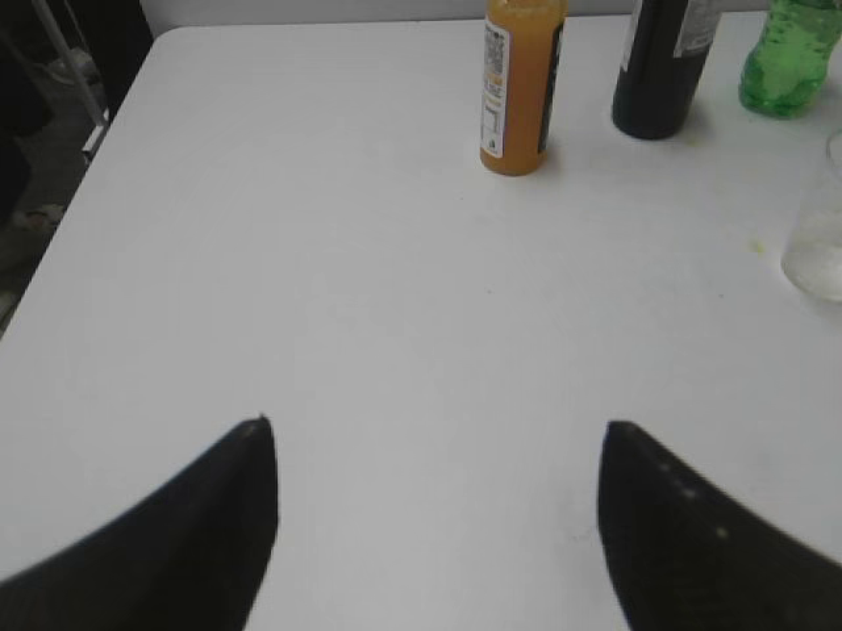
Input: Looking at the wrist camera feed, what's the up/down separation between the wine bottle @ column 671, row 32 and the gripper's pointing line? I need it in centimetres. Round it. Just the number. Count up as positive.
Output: +8
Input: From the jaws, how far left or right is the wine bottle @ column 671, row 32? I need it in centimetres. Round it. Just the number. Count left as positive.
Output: -17
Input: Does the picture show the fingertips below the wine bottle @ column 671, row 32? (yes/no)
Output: yes
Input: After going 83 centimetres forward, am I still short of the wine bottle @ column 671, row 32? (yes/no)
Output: no
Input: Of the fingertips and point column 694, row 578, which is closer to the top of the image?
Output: the fingertips
